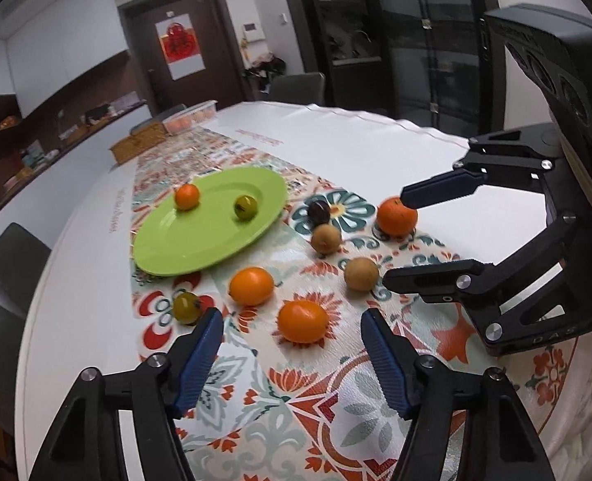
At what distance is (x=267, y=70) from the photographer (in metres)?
1.873

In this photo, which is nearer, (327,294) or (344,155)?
(327,294)

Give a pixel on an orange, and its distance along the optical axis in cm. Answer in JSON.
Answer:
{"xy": [396, 217], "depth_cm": 21.9}

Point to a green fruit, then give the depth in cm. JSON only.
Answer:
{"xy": [245, 206], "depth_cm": 28.5}

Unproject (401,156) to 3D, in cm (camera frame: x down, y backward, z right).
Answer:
(-13.4, -36.4, 16.9)

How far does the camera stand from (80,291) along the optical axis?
0.280 m

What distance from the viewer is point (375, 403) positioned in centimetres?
12.9

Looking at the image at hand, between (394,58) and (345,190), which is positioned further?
(394,58)

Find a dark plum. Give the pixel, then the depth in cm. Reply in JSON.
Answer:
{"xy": [319, 211], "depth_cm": 26.3}

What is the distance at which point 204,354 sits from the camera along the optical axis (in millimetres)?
89

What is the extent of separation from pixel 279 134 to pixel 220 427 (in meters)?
0.579

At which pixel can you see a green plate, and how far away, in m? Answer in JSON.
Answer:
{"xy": [159, 251], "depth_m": 0.284}

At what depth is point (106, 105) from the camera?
146.9cm

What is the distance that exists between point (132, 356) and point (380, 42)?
5.732 feet

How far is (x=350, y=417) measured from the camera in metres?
0.127

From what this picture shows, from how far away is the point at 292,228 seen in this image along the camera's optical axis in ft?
0.912

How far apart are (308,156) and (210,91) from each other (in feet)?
7.674

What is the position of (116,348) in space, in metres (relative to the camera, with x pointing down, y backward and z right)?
(0.111, -0.195, -0.186)

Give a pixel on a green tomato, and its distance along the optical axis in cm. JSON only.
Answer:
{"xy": [188, 307], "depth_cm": 19.6}

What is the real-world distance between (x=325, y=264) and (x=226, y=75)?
8.650 ft

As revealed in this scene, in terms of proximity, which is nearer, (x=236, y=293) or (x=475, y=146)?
(x=475, y=146)

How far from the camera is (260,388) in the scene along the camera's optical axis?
0.153 meters
